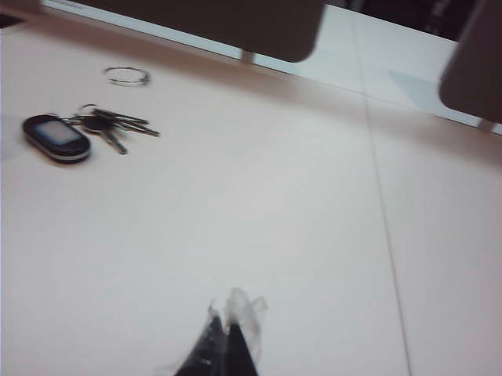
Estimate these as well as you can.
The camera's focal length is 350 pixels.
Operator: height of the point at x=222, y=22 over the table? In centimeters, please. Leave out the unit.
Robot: 5.5
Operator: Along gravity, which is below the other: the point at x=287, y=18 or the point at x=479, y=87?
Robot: point at x=479, y=87
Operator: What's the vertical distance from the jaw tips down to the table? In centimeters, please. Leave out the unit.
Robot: 11.5
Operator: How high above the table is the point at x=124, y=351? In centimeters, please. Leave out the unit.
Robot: 0.0
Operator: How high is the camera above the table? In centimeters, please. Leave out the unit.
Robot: 20.4
